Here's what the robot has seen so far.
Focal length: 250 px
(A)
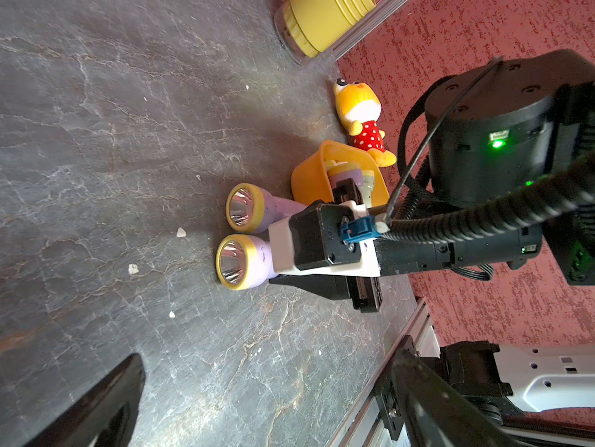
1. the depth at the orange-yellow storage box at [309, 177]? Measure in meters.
The orange-yellow storage box at [309, 177] sits 0.330 meters from the camera.
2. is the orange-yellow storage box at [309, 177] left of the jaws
no
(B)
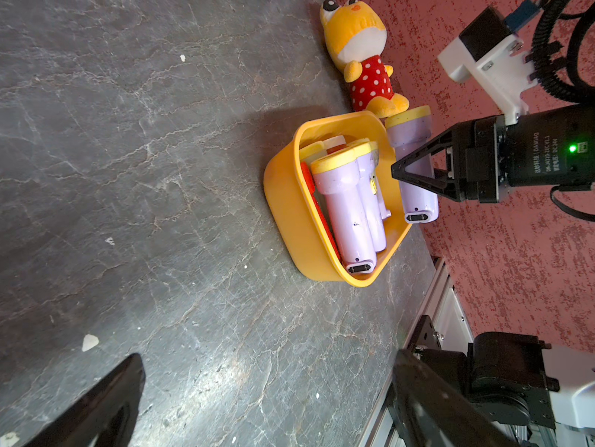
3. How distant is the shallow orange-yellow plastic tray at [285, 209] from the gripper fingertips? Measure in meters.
The distance separating the shallow orange-yellow plastic tray at [285, 209] from the fingertips is 0.166 meters.
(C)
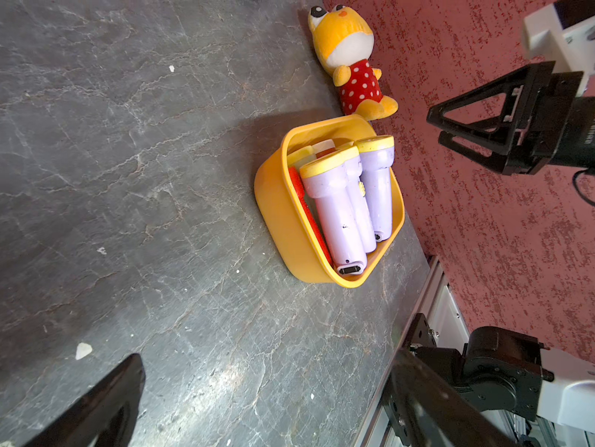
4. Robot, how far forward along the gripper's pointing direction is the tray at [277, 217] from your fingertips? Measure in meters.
The forward distance from the fingertips along the gripper's pointing direction to the tray at [277, 217] is 0.166 meters.
